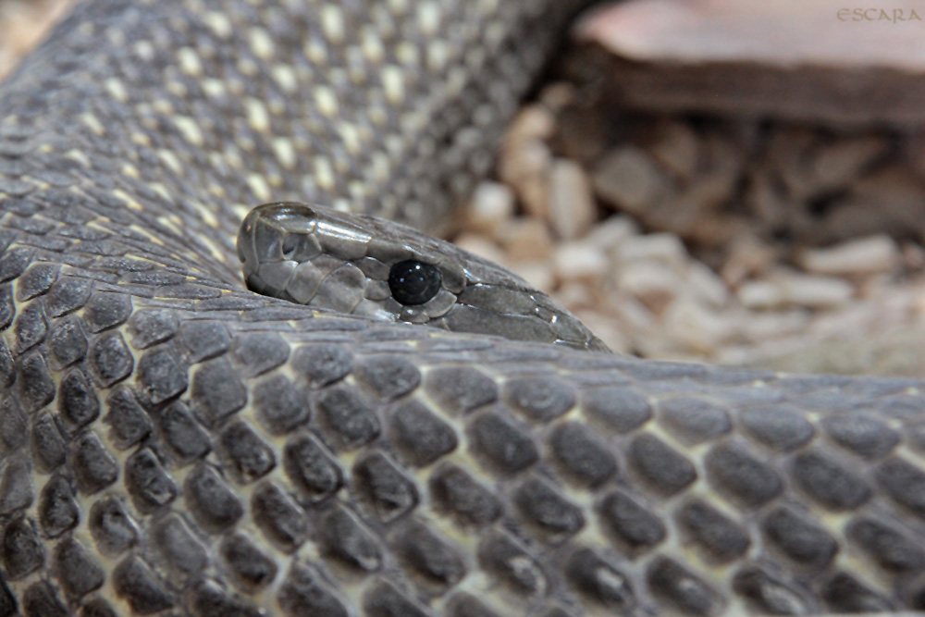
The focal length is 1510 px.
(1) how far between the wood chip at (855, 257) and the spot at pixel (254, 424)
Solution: About 12 cm
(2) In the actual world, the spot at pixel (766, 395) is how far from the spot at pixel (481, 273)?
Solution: About 3 cm
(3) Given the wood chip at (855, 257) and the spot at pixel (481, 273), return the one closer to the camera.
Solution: The spot at pixel (481, 273)
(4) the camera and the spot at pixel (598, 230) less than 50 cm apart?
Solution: Yes
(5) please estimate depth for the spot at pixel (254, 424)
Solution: About 11 cm
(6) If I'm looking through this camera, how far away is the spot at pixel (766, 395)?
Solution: About 11 cm
